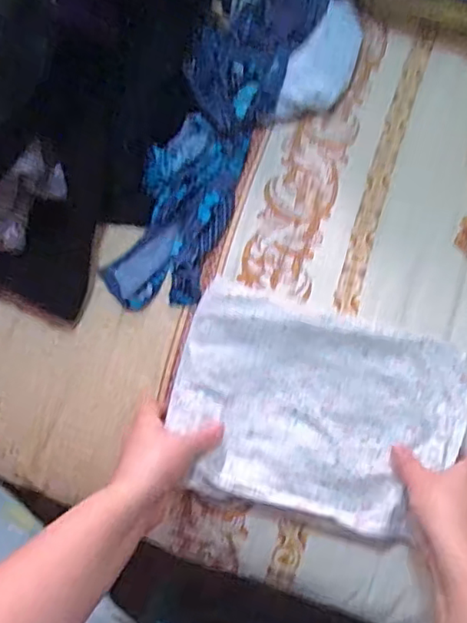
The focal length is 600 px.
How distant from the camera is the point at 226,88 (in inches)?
26.00

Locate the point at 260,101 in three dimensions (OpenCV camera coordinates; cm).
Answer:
(3.0, -22.9, 66.8)

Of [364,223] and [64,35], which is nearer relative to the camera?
[64,35]

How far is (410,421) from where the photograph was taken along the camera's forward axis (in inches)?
21.23

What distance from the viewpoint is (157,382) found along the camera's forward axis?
1.856ft

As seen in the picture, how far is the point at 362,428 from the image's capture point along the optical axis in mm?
536

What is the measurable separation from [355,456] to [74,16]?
463mm

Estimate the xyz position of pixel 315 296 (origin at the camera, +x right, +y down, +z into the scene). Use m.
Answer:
(0.081, -0.014, 0.596)

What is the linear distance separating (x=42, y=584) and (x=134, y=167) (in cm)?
41.0

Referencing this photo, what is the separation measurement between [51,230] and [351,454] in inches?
13.96

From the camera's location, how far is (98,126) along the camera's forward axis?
59.0 centimetres

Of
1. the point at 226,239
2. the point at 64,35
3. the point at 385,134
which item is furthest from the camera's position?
the point at 385,134

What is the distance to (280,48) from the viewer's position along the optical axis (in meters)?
0.681

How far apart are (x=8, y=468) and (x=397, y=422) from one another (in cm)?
36.2

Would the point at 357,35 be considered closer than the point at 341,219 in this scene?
No

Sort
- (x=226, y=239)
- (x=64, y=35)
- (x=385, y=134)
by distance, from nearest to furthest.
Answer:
1. (x=64, y=35)
2. (x=226, y=239)
3. (x=385, y=134)

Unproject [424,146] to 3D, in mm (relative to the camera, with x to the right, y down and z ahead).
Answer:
(213, -184, 674)

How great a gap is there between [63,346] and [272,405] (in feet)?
0.681

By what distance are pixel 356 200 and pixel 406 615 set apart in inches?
16.09

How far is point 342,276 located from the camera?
1.995ft

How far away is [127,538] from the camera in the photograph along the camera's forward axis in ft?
1.411

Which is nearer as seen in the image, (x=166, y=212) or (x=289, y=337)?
(x=289, y=337)

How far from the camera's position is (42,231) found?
1.944 feet
